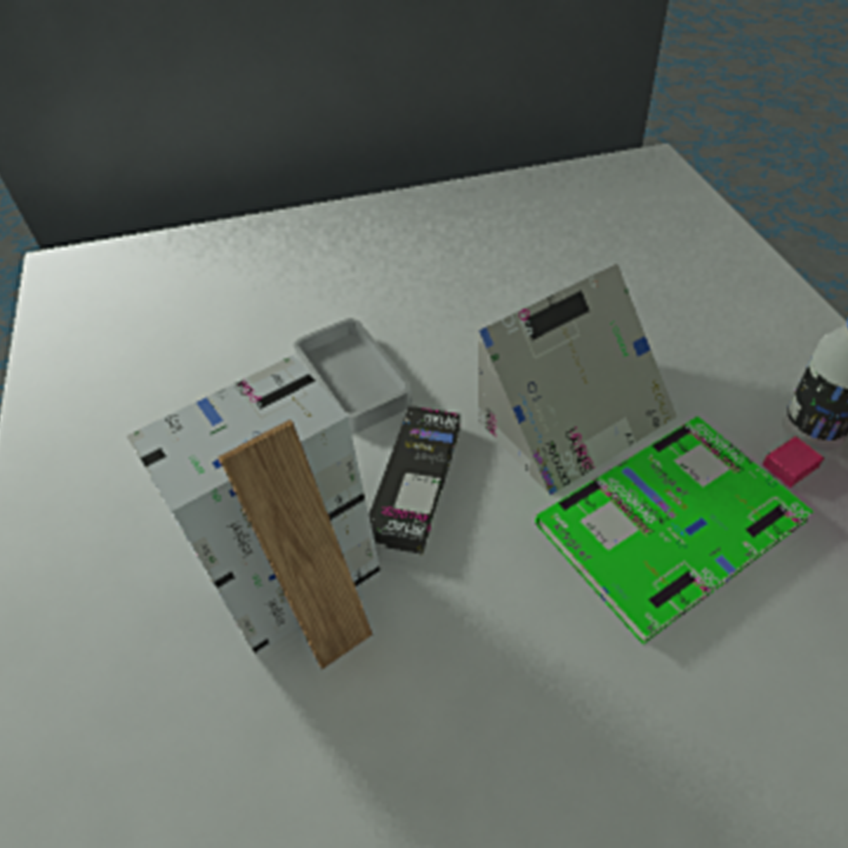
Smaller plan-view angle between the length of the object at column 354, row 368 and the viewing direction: 26°
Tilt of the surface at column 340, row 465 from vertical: 0°
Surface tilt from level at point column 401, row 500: 0°
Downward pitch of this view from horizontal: 49°
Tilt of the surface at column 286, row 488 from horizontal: 80°
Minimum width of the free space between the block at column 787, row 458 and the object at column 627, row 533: 14 mm
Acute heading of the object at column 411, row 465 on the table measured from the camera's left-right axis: 75°
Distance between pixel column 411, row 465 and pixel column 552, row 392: 132 mm
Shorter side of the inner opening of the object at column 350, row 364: 61 mm
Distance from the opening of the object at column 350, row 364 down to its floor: 17 mm
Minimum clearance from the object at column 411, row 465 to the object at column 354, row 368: 13 mm
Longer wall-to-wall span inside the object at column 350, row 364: 112 mm
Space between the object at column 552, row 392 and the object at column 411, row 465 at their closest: 18 mm
